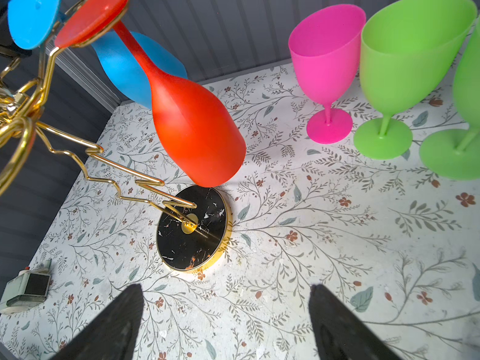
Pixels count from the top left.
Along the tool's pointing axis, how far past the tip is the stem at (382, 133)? 244mm
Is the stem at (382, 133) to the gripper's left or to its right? Right
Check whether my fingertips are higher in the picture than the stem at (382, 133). No
